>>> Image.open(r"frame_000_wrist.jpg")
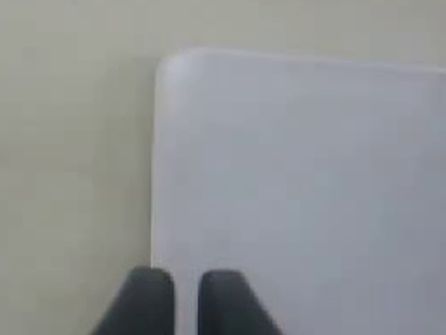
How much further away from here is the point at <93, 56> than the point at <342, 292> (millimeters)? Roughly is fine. 128 mm.
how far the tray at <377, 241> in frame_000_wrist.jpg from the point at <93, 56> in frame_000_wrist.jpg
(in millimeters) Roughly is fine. 203 mm.
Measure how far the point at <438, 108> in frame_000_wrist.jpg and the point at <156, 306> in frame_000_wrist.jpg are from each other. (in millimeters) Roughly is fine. 417 mm.
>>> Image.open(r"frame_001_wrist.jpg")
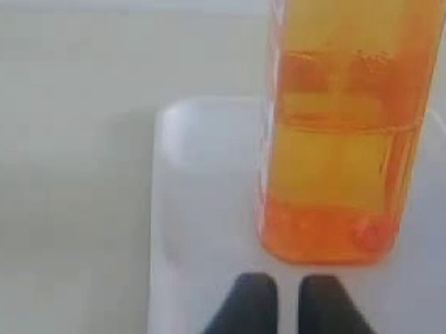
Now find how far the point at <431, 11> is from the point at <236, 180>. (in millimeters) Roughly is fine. 180 mm.
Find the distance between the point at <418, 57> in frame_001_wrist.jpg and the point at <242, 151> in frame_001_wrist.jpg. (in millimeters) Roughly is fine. 179 mm.
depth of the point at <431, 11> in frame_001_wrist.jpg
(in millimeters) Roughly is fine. 319 mm.
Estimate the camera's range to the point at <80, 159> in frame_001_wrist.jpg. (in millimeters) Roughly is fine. 477 mm.
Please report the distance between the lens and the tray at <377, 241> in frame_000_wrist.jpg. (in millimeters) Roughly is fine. 395 mm.
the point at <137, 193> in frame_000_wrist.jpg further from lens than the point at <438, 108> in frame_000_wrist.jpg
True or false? False.
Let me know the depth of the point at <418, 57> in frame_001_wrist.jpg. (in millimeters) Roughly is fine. 331 mm.
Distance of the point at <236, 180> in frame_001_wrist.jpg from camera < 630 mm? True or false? True.
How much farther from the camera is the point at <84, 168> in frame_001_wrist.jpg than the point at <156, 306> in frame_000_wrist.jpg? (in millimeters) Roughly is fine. 367 mm.
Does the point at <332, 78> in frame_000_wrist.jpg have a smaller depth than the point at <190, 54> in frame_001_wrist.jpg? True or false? True.
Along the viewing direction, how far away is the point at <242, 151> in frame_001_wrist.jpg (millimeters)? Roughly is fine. 488 mm.
